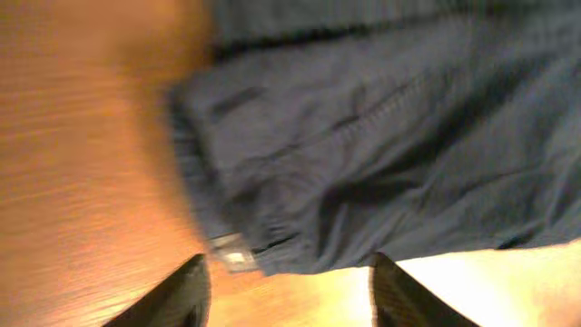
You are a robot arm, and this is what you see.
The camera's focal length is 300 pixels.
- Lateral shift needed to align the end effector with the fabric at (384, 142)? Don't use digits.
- Nine centimetres right
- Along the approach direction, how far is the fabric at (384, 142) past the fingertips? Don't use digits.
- Twenty centimetres
